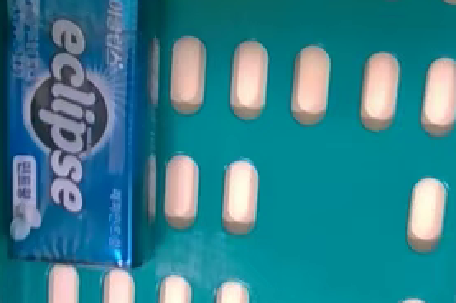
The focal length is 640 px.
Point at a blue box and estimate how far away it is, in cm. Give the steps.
Pixel: (81, 51)
Edge pixels: (6, 119), (154, 123)
Size in the image = √((154 - 6)² + (123 - 119)²) = 148 px
True size ≈ 3.9 cm
Depth = focal length · true size / size in the image = 640 · 3.9 / 148 = 16.9 cm
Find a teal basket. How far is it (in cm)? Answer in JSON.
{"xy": [455, 28], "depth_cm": 18.0}
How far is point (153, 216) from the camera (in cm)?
19.2
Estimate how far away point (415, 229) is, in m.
0.193
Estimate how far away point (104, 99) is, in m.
0.169
